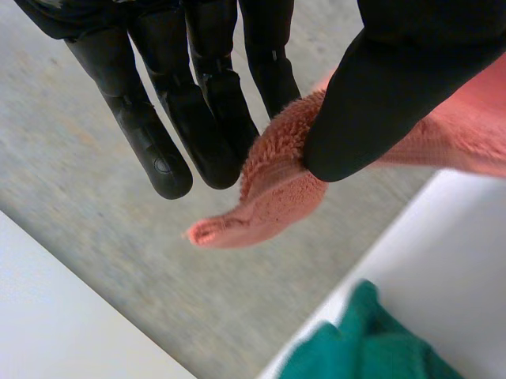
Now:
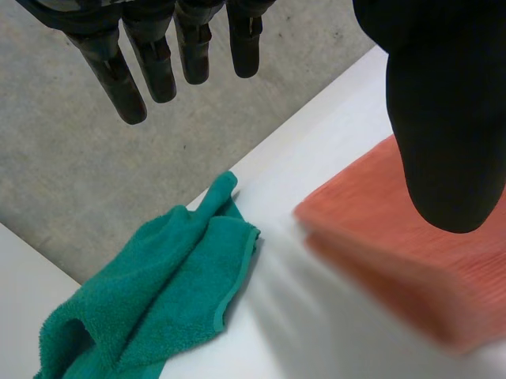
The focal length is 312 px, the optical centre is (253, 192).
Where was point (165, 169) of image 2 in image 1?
[294, 271]
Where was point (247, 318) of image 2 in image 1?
out of view
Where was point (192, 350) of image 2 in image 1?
out of view
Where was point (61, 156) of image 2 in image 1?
[199, 273]
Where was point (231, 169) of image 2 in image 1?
[362, 262]
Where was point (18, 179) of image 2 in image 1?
[166, 299]
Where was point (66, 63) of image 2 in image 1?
[198, 189]
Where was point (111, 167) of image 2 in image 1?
[244, 277]
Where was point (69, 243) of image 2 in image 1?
[212, 357]
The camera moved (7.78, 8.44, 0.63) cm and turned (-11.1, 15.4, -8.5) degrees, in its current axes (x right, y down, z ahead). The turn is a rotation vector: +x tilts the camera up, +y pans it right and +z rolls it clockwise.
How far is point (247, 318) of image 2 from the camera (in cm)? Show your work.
In image 1: out of view, so can't triangulate
Depth ≈ 26.1 cm
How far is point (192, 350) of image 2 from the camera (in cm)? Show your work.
In image 1: out of view, so can't triangulate
Depth ≈ 27.3 cm
